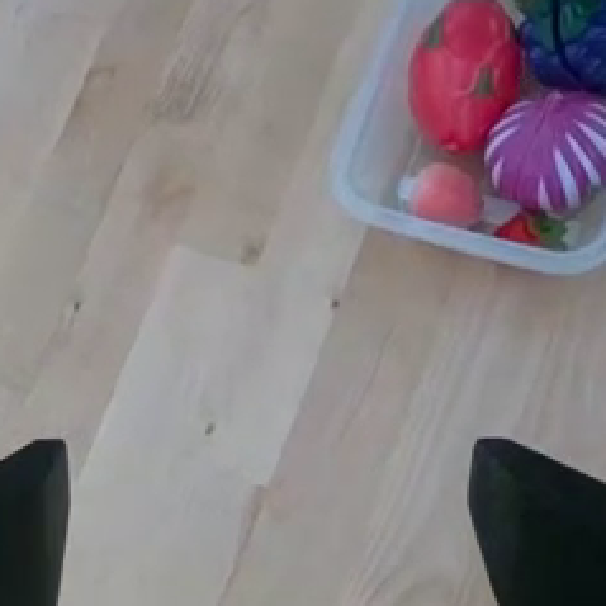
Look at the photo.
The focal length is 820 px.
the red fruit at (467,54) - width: 47mm.
